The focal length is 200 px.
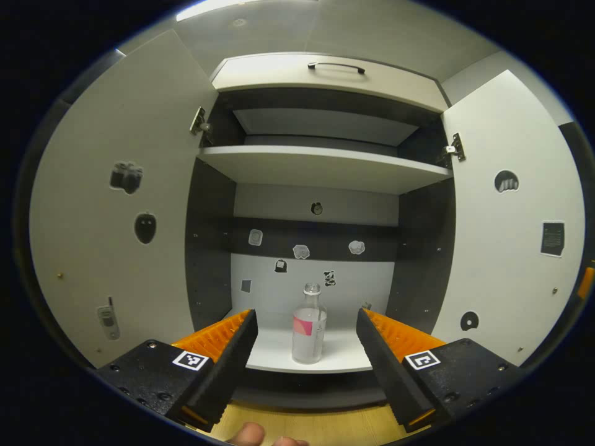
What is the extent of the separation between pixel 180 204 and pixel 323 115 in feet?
1.260

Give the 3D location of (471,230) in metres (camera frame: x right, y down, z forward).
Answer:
(0.273, 0.012, 0.223)

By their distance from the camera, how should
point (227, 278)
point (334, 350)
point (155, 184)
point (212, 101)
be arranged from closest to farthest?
1. point (155, 184)
2. point (212, 101)
3. point (334, 350)
4. point (227, 278)

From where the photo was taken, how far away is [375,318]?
0.395 feet

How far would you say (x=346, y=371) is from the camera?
0.266 m

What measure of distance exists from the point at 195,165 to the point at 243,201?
9.60 inches

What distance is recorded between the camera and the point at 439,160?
12.22 inches

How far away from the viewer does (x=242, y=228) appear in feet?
1.763

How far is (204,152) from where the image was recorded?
30.2 centimetres

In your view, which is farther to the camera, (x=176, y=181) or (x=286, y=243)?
(x=286, y=243)

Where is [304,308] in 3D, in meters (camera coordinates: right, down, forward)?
(0.009, 0.159, 0.296)

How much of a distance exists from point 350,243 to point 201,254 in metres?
0.375

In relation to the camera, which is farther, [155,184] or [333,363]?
[333,363]

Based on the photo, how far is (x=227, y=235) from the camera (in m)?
0.502

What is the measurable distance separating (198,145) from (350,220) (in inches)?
16.61

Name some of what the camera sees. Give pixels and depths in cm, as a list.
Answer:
- bottom shelf (339, 357): 31.2 cm
- bottle (309, 324): 28.1 cm
- open cabinet (322, 166): 35.3 cm

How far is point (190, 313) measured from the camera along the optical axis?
27.6cm

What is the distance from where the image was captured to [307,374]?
0.271 meters
